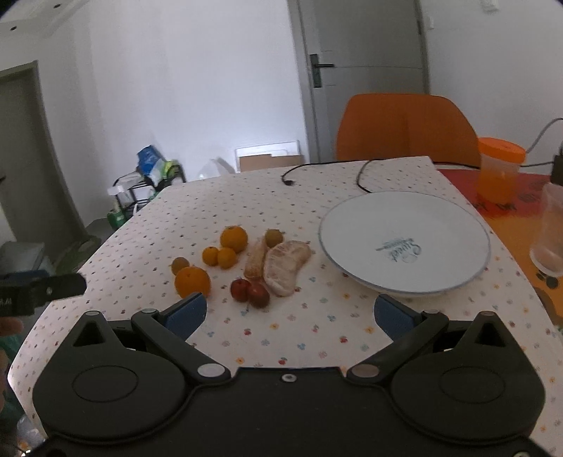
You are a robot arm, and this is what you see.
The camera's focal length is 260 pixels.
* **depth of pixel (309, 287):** 1 foot
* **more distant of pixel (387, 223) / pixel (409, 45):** pixel (409, 45)
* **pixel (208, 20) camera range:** 4 feet
